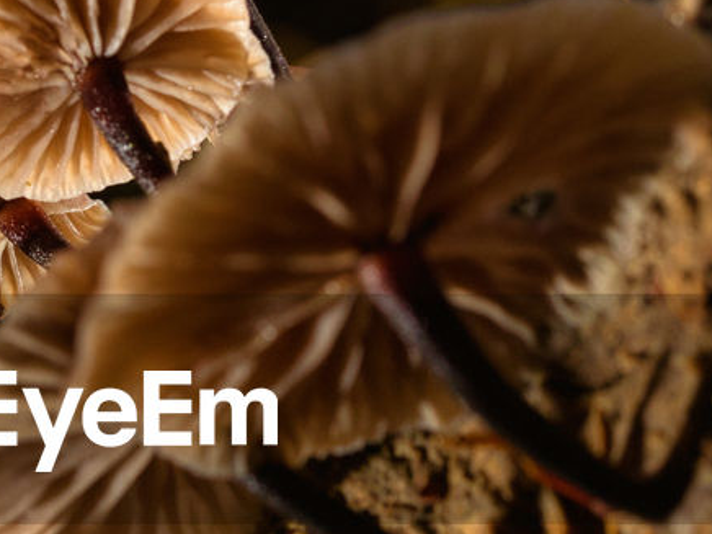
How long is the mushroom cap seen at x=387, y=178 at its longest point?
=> About 2.5 cm, I think.
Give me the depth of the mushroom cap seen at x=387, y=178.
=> 6.6 cm.
